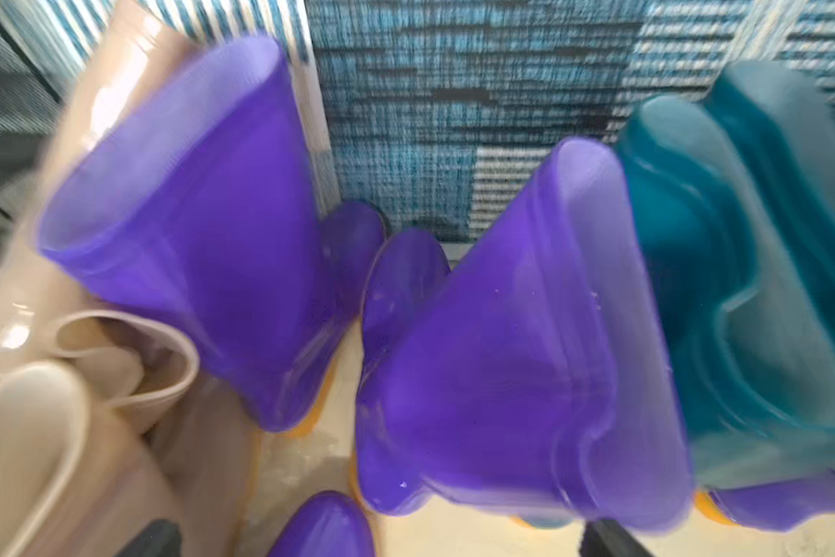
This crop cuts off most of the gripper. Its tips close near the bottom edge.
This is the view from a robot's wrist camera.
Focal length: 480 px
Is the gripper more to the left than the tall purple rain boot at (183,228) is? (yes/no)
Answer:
No
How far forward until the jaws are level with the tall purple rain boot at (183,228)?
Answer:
0.157 m
